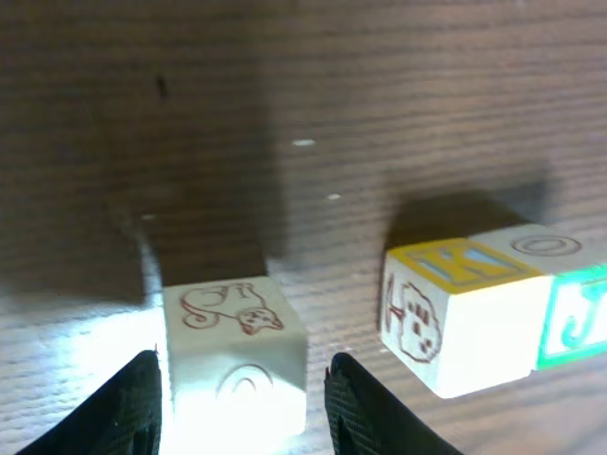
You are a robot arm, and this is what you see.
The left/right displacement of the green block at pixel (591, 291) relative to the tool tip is 3.5 inches to the right.
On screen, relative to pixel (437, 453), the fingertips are higher.
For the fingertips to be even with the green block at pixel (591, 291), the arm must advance 0.6 inches.
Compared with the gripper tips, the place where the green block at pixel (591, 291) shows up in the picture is higher.
